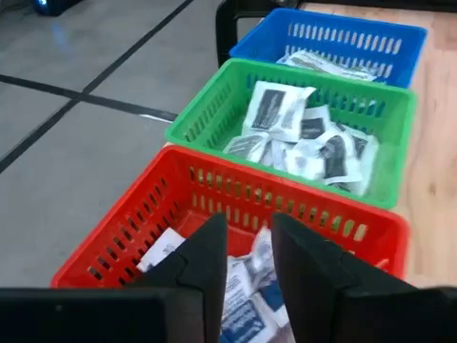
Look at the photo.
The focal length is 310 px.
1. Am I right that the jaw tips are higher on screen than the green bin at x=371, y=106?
no
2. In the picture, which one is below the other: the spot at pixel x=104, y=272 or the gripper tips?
the spot at pixel x=104, y=272
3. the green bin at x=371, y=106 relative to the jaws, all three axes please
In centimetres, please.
right: 10.6 centimeters; up: 2.3 centimeters; forward: 14.8 centimeters
